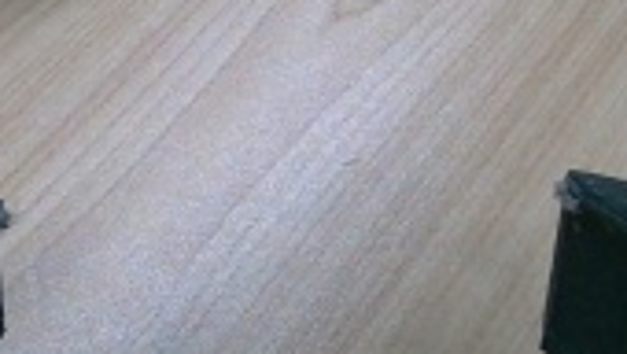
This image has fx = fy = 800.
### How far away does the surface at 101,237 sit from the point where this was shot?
13.1 cm or so.

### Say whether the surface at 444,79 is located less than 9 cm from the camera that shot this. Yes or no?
no

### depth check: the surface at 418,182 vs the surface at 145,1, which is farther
The surface at 145,1 is further.

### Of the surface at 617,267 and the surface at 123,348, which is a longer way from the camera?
The surface at 123,348 is more distant.

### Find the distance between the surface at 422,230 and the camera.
Looks like 13.3 cm.

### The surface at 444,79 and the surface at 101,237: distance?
It comes to 6.7 cm.

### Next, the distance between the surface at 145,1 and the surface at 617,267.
Close to 10.6 cm.

